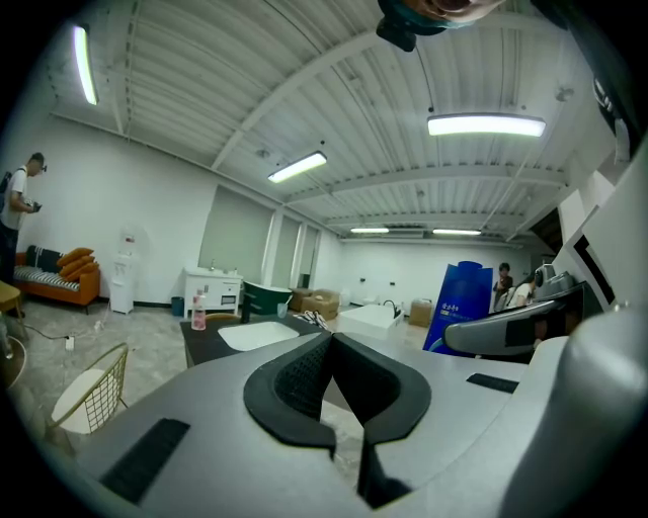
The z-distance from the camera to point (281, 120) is 4.9 feet.
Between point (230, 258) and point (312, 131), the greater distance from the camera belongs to point (230, 258).
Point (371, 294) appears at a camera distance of 16.6 feet.
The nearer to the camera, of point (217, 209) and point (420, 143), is point (420, 143).
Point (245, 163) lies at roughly 7.9 feet from the camera.
